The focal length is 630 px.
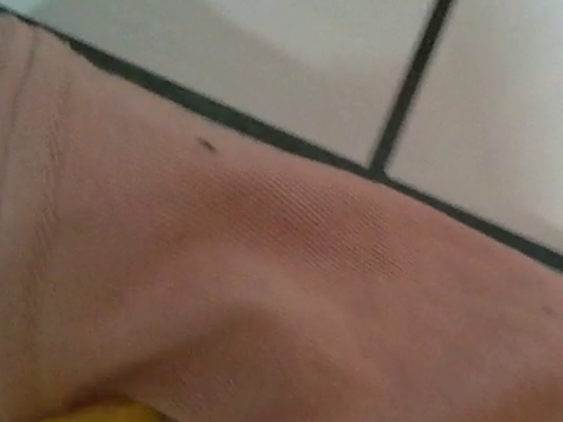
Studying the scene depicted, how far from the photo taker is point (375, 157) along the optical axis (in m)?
0.118

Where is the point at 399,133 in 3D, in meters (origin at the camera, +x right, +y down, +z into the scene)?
(0.023, -0.015, 0.119)

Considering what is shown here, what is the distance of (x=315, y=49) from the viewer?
0.119 meters

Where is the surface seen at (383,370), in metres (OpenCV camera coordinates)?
(0.015, 0.024, 0.093)

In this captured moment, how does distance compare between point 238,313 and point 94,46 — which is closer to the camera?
point 238,313

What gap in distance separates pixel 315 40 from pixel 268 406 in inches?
2.65

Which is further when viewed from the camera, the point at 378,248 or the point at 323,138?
the point at 323,138

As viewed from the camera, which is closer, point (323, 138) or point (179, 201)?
point (179, 201)

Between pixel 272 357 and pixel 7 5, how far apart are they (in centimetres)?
7.8

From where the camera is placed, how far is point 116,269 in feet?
0.295

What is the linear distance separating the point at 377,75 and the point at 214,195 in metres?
0.045

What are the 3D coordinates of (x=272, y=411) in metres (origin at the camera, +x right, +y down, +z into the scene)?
(-0.001, 0.029, 0.090)

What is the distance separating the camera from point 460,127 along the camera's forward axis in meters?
0.119

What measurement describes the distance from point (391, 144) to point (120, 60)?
0.052 m

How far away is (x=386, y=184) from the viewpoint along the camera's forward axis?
11.8cm

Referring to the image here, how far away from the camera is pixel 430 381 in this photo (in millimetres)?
94

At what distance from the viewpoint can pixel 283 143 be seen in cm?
11.7

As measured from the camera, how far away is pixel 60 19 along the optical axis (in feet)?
0.382

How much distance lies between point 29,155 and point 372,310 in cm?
5.4

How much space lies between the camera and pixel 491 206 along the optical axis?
0.119 metres

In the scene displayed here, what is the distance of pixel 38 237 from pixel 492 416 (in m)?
0.071
